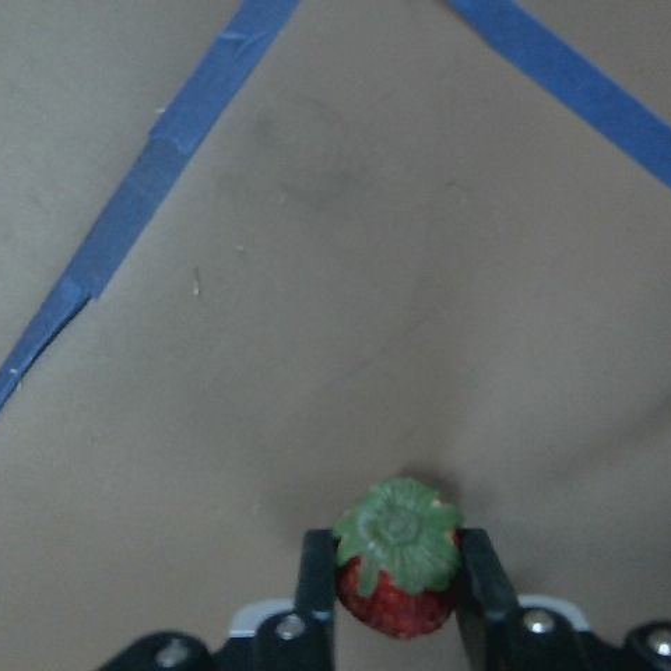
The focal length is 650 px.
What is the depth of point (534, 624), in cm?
11.2
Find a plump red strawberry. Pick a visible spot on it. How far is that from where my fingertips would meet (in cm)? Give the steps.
Where the fingertips would meet: at (395, 571), depth ≈ 16.0 cm
Plump red strawberry: at (397, 541), depth ≈ 14.2 cm
Ahead = object depth − fingertip depth = 14.2 − 16.0 = -1.8 cm
Right of the fingertips ≈ -0.1 cm
Down from the fingertips ≈ -1.3 cm
Total distance = √(ahead² + right² + down²) = √((-1.8)² + (-0.1)² + (-1.3)²) = 2.2 cm
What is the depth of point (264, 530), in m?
0.16
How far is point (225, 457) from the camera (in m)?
0.16
